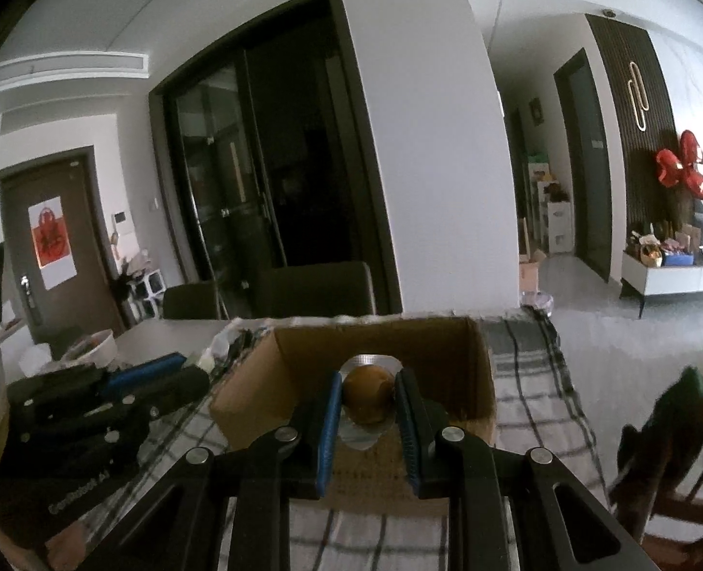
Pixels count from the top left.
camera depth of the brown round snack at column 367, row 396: 0.114 m.
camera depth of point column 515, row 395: 0.339 m.
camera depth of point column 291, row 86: 1.393 m.
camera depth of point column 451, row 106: 1.069 m.
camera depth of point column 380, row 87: 1.123 m.
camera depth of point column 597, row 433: 0.794 m.
